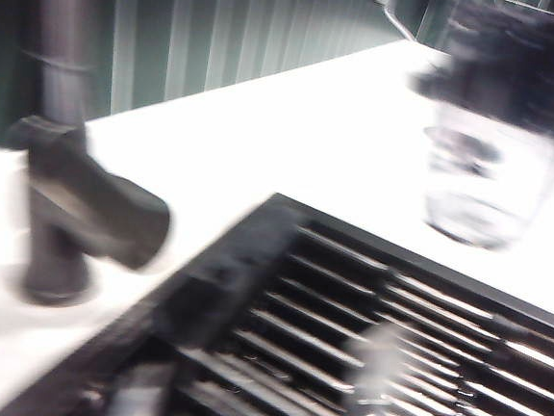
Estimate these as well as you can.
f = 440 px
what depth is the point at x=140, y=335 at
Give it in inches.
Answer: 10.1 inches.
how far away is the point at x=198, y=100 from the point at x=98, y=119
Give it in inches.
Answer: 5.6 inches.
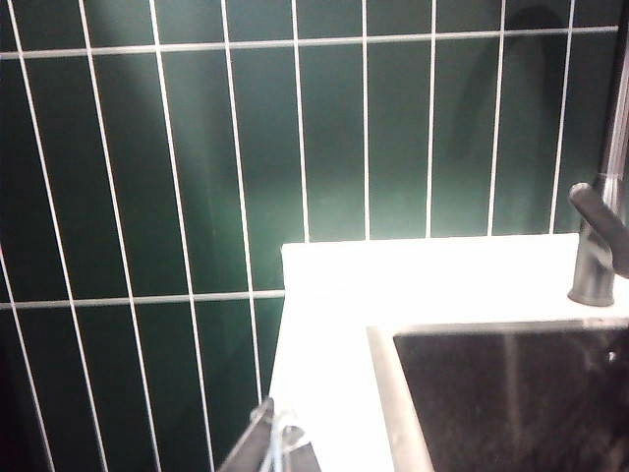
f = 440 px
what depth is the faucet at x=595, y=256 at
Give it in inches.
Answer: 18.6 inches.
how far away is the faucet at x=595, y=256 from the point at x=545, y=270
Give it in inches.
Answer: 3.7 inches.
